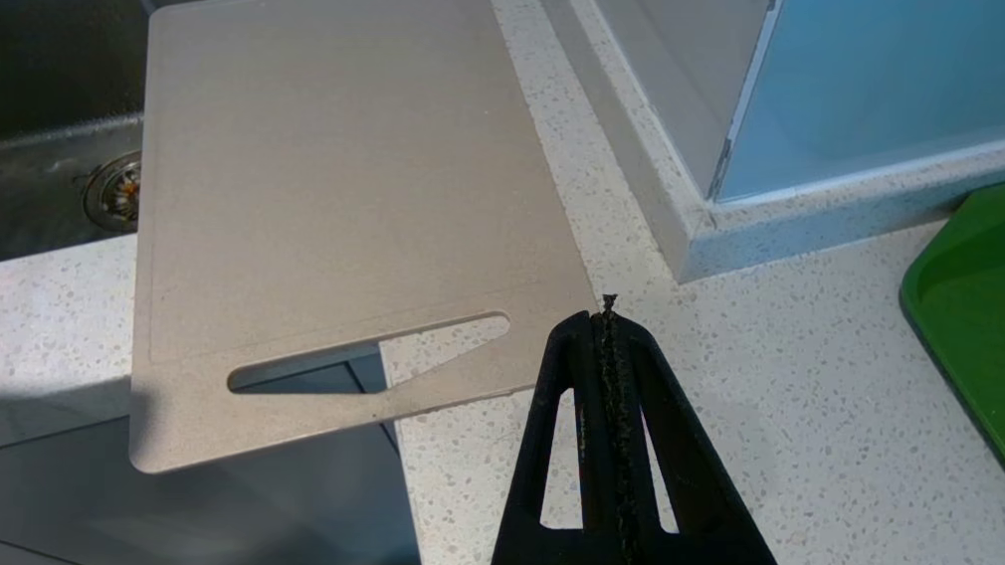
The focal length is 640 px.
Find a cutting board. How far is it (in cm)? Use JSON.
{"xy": [351, 222], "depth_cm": 38.0}
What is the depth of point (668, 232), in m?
0.349
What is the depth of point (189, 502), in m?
0.522
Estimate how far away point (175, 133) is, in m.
0.418
